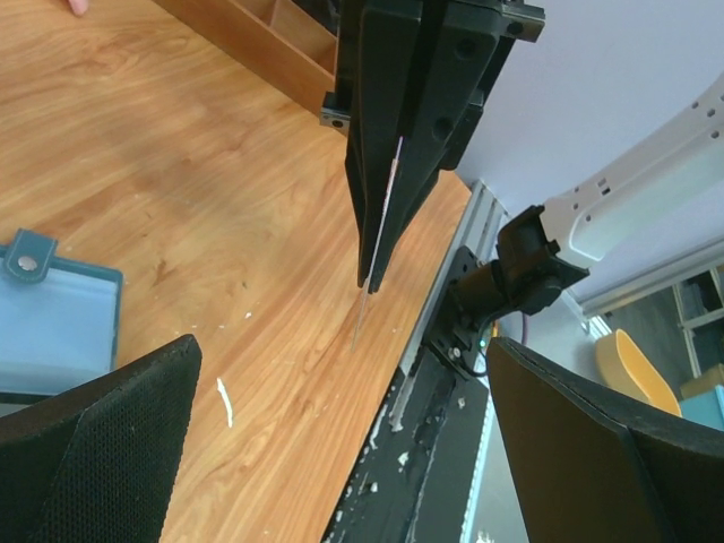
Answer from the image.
(1) How far is the spot at pixel 89,282 from me, looking through this camera? (Unit: mm) Tell me briefly.
Solution: Around 290 mm.
(2) Camera-to-spot at pixel 26,41 range? (Unit: mm) Tell me briefly.
Solution: It's 348 mm away.
(3) closest to cam between the spot at pixel 283,43 and the spot at pixel 215,293? Tell me briefly.
Solution: The spot at pixel 215,293 is the nearer one.
(4) Let me know the depth of the spot at pixel 78,298. (Unit: mm) Tell me briefly.
Solution: That's 281 mm.
(5) I'd like the distance from the camera to the spot at pixel 276,44. (Unit: mm) Tell me briefly.
Solution: Estimated at 498 mm.
(6) What's the distance to the spot at pixel 446,439 from the camera position? (Unit: mm) Tell me briefly.
Solution: About 458 mm.
(7) Taking depth into account, what's the distance between the spot at pixel 276,44 and the spot at pixel 26,41? (Unit: mm) Tell me briefly.
Solution: Just about 227 mm.
